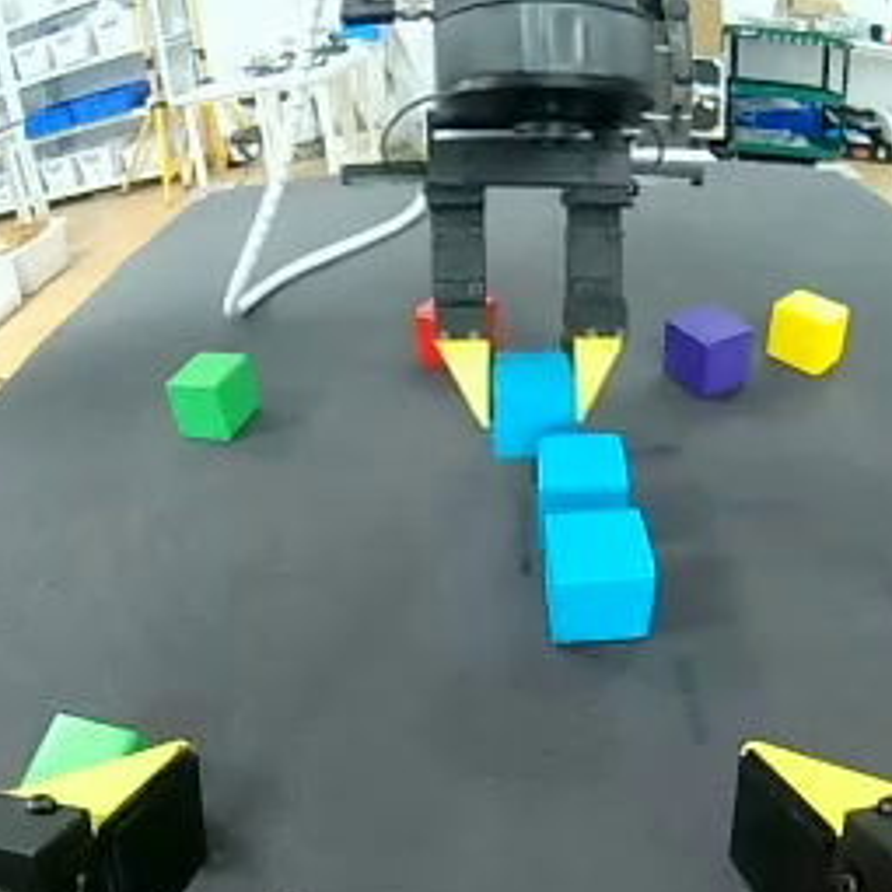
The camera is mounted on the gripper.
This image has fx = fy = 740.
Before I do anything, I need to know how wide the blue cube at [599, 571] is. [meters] I'd estimate 0.033 meters.
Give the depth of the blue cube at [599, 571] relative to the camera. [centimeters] Its depth is about 21.1 centimeters.
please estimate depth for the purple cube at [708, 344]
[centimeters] It's 31.7 centimeters away.
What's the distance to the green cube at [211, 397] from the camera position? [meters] It's about 0.313 meters away.
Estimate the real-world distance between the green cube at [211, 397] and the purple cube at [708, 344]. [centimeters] Approximately 22.3 centimeters.
